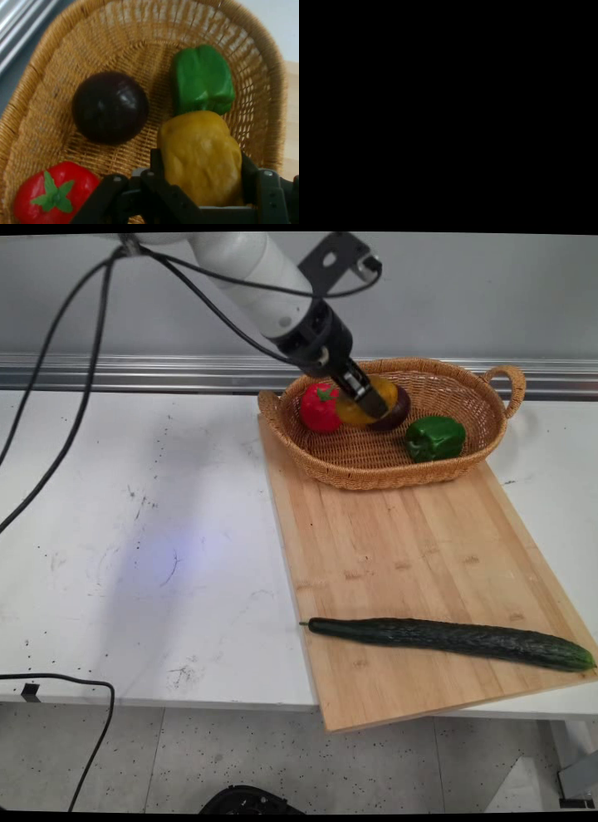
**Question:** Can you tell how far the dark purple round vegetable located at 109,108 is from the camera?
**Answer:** About 26.9 cm.

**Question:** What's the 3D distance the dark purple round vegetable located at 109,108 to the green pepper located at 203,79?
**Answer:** My estimate is 10.3 cm.

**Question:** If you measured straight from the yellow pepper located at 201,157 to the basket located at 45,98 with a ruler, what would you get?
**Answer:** Around 21.7 cm, point to point.

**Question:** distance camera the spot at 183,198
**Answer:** Looks like 10.8 cm.

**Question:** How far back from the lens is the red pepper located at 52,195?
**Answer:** 24.2 cm.

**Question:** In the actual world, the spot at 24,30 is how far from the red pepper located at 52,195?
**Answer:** Somewhere around 23.7 cm.

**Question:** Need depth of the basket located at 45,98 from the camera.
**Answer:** The camera is 31.3 cm from the basket located at 45,98.

